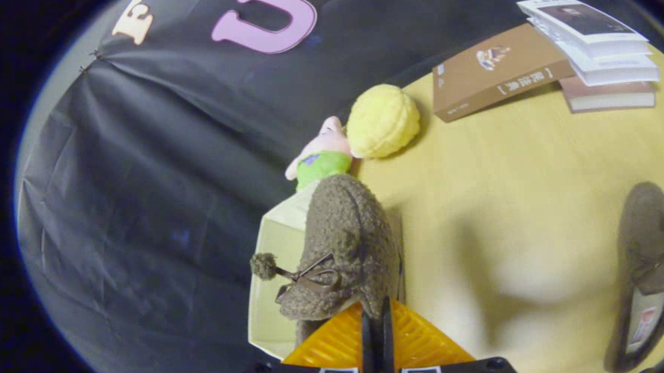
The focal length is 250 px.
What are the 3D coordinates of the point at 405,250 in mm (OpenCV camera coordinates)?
(116, 118, 370)

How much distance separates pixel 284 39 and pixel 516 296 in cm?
87.1

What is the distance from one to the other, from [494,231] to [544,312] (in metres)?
0.14

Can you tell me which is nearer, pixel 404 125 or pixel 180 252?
pixel 404 125

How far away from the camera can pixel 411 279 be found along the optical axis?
0.34 metres

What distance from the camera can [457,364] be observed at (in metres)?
0.05

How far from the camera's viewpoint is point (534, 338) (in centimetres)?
14.9

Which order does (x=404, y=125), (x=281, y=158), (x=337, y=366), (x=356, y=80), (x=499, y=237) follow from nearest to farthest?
(x=337, y=366) < (x=499, y=237) < (x=404, y=125) < (x=356, y=80) < (x=281, y=158)

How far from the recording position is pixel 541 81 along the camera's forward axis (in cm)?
23.4

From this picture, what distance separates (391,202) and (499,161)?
211 mm

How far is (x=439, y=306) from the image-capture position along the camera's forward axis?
0.28m

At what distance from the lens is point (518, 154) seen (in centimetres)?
27.3

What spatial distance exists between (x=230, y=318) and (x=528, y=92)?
1134 mm

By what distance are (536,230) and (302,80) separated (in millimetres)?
795

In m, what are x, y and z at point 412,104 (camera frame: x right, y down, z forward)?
(0.144, -0.183, 0.425)

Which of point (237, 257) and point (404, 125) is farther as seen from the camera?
point (237, 257)

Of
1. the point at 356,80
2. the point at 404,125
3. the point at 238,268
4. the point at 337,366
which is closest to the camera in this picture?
the point at 337,366

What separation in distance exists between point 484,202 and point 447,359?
0.944 ft

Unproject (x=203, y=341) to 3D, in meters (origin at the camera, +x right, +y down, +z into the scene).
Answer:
(-0.523, 0.621, 0.642)

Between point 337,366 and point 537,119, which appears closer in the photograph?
point 337,366

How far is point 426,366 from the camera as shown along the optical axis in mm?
63

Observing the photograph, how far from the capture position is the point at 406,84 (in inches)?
27.00

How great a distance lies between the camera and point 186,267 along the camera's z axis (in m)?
0.73
